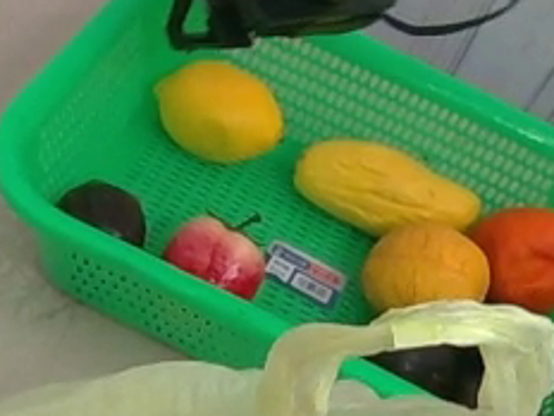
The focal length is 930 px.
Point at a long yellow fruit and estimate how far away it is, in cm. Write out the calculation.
Position in the image: (371, 187)
Opposite edges: (301, 156), (466, 226)
Span in pixels = √((466 - 301)² + (226 - 156)²) = 179 px
True span ≈ 11.8 cm
Distance from the camera = focal length × true span / span in pixels = 930 × 11.8 / 179 = 61.3 cm
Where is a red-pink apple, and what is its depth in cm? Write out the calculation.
Position in the image: (213, 252)
Opposite edges: (181, 227), (263, 265)
Span in pixels = √((263 - 181)² + (265 - 227)²) = 90 px
True span ≈ 5.2 cm
Distance from the camera = focal length × true span / span in pixels = 930 × 5.2 / 90 = 53.7 cm
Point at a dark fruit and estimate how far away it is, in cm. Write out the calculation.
Position in the image: (89, 199)
Opposite edges: (70, 190), (143, 224)
Span in pixels = √((143 - 70)² + (224 - 190)²) = 81 px
True span ≈ 4.7 cm
Distance from the camera = focal length × true span / span in pixels = 930 × 4.7 / 81 = 54.0 cm
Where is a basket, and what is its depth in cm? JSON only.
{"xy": [84, 123], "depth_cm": 57.5}
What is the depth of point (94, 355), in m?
0.531
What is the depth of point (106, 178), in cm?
60.7
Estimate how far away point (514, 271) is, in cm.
58.5
